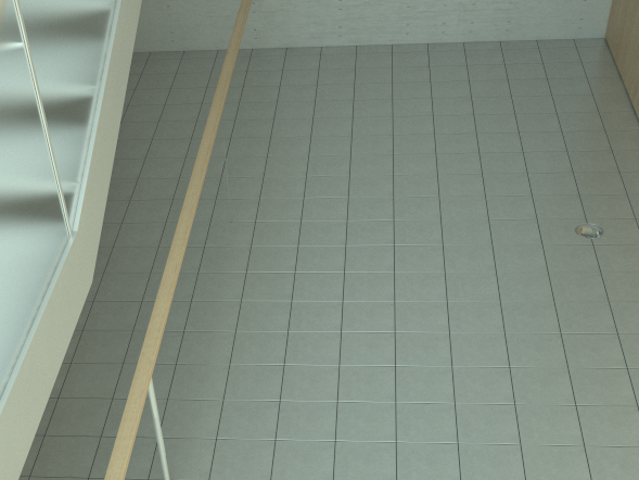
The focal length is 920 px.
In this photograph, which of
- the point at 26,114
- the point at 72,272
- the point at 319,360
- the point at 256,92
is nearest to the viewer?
the point at 26,114

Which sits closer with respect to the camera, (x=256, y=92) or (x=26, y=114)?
(x=26, y=114)

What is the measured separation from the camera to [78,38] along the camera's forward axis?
12.2 feet

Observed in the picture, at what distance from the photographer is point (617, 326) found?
18.7 feet

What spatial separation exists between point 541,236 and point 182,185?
2.66 meters

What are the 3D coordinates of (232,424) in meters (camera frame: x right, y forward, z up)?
(-0.47, 5.01, -0.98)

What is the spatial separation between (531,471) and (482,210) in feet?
8.50

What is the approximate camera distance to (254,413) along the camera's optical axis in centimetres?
509

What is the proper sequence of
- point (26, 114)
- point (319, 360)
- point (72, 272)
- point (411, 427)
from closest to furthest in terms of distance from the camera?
point (26, 114), point (72, 272), point (411, 427), point (319, 360)

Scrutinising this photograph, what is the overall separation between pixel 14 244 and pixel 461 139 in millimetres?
5353

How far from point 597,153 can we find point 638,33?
123cm

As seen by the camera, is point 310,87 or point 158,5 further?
point 158,5

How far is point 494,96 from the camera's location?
8442 millimetres

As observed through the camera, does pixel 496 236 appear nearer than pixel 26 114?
No

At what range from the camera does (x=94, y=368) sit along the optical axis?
5456mm

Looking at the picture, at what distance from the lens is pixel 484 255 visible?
6389 mm

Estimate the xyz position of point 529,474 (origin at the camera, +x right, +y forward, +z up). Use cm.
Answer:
(108, 465, -116)

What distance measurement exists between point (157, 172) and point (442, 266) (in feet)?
8.16

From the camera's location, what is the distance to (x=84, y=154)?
3712 mm

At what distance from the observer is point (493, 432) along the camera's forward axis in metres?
4.92

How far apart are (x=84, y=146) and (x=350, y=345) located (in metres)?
2.37

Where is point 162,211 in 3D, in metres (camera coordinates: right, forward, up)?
(-1.15, 7.02, 0.20)

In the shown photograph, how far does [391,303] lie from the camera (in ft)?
19.5
